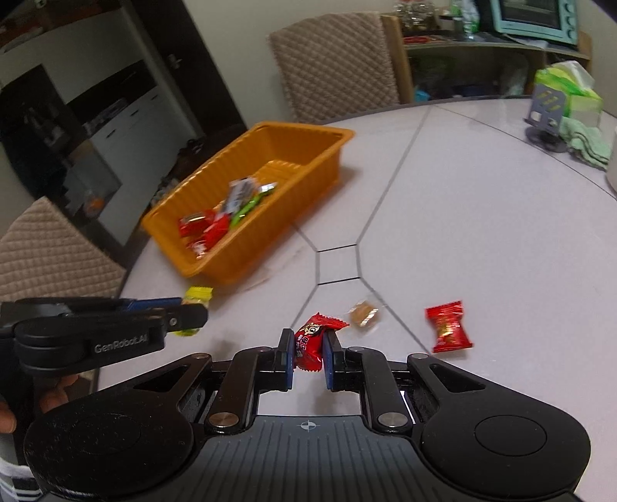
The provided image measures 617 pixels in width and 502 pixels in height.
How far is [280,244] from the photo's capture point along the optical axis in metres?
0.35

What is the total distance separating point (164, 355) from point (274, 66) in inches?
50.60

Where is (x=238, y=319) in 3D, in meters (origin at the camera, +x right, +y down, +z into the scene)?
(-0.076, 0.056, 0.306)

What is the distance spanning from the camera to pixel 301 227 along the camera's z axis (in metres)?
0.36

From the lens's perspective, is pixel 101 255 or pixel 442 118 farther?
pixel 101 255

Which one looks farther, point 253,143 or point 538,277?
point 253,143

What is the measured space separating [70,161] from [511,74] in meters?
2.86

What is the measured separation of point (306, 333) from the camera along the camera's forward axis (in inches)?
5.66

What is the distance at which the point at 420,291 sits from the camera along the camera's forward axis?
257 millimetres

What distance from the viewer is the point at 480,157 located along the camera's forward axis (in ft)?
1.12

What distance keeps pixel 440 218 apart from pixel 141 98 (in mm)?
2890

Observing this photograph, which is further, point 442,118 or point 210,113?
point 210,113

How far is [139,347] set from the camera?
0.432 ft

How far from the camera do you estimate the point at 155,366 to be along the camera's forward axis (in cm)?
30.1

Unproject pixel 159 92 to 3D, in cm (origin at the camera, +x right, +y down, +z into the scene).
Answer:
(-151.1, -177.9, 227.0)

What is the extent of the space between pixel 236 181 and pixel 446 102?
44.3 cm

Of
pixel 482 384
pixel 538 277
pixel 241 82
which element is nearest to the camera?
pixel 482 384

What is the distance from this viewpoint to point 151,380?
0.07 m

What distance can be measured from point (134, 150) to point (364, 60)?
2.06 meters

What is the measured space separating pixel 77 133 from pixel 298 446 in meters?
2.50

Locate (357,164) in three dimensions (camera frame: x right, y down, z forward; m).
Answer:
(0.075, -0.154, 0.412)

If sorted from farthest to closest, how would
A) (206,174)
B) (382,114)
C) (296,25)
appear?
1. (296,25)
2. (382,114)
3. (206,174)

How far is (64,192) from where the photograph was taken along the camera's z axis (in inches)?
61.98
